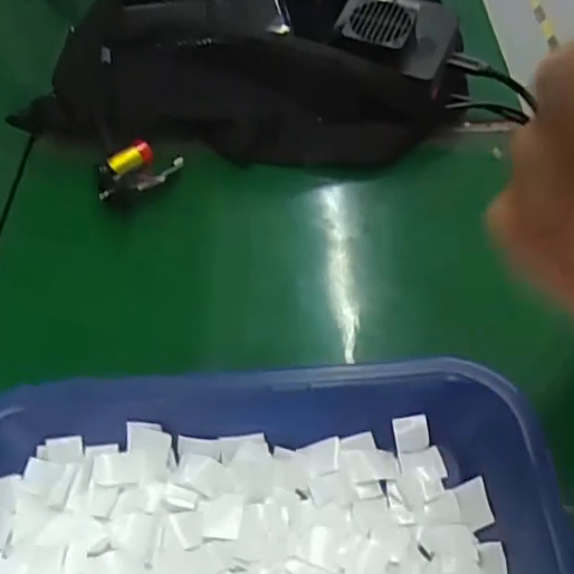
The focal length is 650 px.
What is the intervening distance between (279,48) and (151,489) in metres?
0.268

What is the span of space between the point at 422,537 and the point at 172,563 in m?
0.104

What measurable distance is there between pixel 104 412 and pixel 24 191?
0.717 ft

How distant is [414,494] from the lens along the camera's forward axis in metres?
0.285

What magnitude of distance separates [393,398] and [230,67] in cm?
23.2

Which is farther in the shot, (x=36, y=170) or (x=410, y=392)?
(x=36, y=170)

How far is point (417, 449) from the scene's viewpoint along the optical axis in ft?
0.974

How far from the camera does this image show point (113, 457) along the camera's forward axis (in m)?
0.294

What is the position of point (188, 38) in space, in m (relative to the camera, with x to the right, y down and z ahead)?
(-0.063, -0.159, 0.415)

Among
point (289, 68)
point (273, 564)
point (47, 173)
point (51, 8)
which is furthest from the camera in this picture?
point (51, 8)

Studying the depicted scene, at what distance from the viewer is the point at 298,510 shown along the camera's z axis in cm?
28.3

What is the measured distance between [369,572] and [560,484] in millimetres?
96

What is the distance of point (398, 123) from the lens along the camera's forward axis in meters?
0.411

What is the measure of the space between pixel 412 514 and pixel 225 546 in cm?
8.1

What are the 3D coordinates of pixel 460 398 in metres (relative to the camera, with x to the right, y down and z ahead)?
(0.079, 0.051, 0.290)

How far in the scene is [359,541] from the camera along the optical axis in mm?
271

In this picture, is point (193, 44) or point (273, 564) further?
point (193, 44)

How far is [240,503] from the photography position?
0.284 m

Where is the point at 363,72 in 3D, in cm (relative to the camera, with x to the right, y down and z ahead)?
(4.8, -13.5, 40.1)

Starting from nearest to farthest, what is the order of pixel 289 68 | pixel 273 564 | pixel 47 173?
pixel 273 564
pixel 289 68
pixel 47 173

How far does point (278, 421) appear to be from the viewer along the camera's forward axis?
0.969 ft

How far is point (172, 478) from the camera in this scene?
11.42 inches

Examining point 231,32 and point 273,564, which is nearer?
point 273,564
